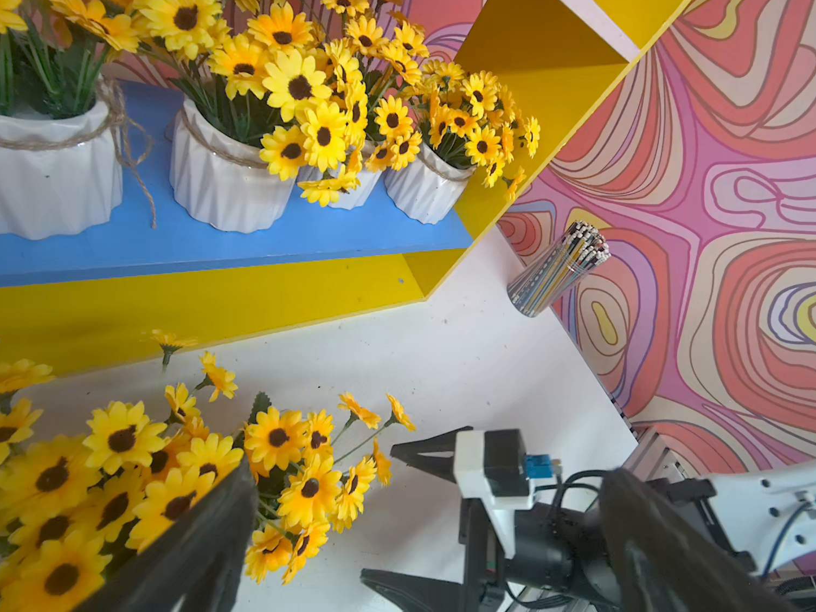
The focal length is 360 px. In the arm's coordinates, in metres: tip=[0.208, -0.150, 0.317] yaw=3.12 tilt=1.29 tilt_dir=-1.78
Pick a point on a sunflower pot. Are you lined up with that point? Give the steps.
Sunflower pot: at (230, 195)
Where the gripper would land if lowered straight down: (217, 600)
Gap right in the picture ≈ -0.097 m (measured in the arm's xy plane; from this camera angle, the point appears right of the landing spot)
Gap up in the picture ≈ 0.205 m
Picture right, in the arm's axes = (cos(yaw), sin(yaw)) = (cos(3.12), sin(3.12)) = (-1.000, 0.022)
Picture up, in the arm's axes = (-sin(yaw), cos(yaw)) = (-0.022, -1.000)
Move = gap right × picture right + gap up × picture up = -0.097 × (-1.000, 0.022) + 0.205 × (-0.022, -1.000) = (0.092, -0.207) m
Target = tip + move = (0.208, -0.150) + (0.092, -0.207) = (0.300, -0.357) m
Length of the move = √(0.092² + (-0.207)²) = 0.227 m
Lined up (within 0.02 m)? 0.227 ≥ 0.02, so no
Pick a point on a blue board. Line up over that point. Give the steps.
Blue board: at (364, 231)
Where the gripper would land if lowered straight down: (217, 600)
Gap right in the picture ≈ 0.021 m
Gap up in the picture ≈ 0.281 m
Picture right, in the arm's axes = (cos(yaw), sin(yaw)) = (cos(3.12), sin(3.12)) = (-1.000, 0.022)
Picture up, in the arm's axes = (-sin(yaw), cos(yaw)) = (-0.022, -1.000)
Move = gap right × picture right + gap up × picture up = 0.021 × (-1.000, 0.022) + 0.281 × (-0.022, -1.000) = (-0.027, -0.281) m
Target = tip + move = (0.208, -0.150) + (-0.027, -0.281) = (0.181, -0.431) m
Length of the move = √((-0.027)² + (-0.281)²) = 0.282 m
Already lined up (within 0.02 m)? 0.282 ≥ 0.02, so no
